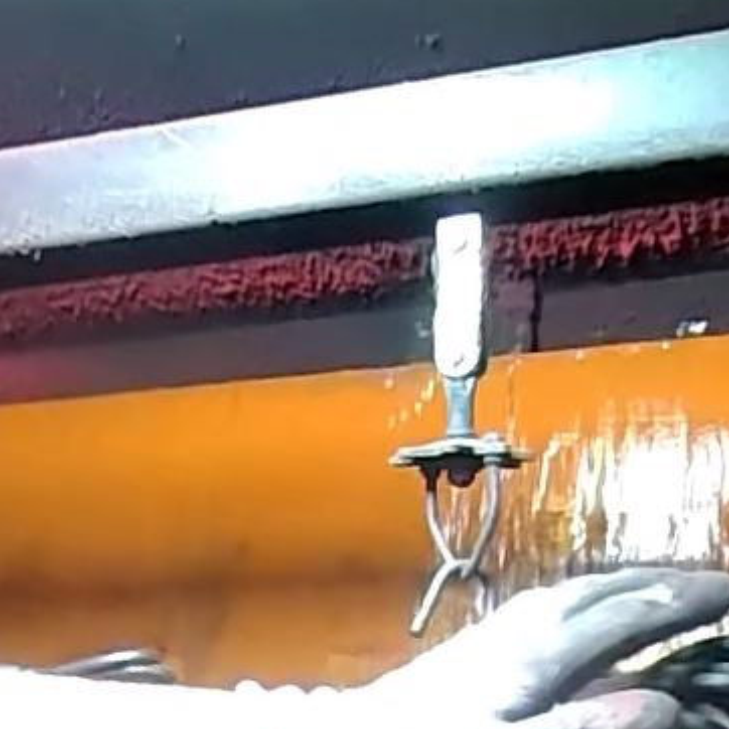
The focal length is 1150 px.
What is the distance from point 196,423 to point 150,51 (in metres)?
0.684

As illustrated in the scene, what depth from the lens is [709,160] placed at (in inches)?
23.71

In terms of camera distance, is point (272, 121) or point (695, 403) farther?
point (695, 403)

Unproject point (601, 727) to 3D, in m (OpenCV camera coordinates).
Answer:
(0.082, 0.126, 0.387)

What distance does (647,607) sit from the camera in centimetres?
43.0

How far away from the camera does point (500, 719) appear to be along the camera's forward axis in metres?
0.394

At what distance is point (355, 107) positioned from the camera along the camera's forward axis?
0.686 meters

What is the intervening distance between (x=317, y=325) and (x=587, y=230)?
1.665 ft

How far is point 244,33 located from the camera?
1.027 m

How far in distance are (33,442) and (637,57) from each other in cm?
127.8

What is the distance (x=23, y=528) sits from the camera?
1.718 m

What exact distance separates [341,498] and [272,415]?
5.69 inches

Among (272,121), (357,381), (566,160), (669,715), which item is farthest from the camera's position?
(357,381)

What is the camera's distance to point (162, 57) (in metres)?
1.058

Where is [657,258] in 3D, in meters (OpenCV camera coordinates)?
(0.391, -0.141, 1.521)

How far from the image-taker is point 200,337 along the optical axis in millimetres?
1883

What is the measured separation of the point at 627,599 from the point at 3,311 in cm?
141.5

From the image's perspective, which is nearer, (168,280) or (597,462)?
(597,462)

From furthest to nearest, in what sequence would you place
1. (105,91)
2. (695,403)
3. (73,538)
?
(73,538) > (695,403) > (105,91)

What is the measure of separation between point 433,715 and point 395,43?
739 millimetres

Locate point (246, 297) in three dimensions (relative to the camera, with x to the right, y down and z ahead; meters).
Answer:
(-0.163, -0.093, 1.642)

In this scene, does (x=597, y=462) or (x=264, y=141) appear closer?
(x=264, y=141)

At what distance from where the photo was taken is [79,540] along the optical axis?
169.7 centimetres
